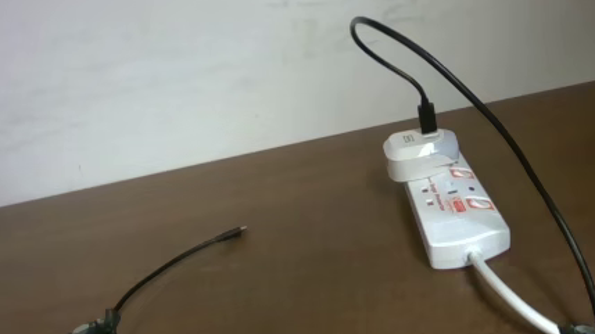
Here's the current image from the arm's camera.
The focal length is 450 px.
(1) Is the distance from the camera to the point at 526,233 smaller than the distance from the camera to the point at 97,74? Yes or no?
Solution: Yes
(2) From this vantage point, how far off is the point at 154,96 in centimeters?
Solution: 61.1 centimeters
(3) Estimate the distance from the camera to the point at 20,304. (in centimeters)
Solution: 45.4 centimeters
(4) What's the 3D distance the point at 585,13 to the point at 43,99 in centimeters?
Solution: 70.4 centimeters
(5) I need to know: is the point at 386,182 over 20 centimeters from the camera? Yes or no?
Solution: Yes
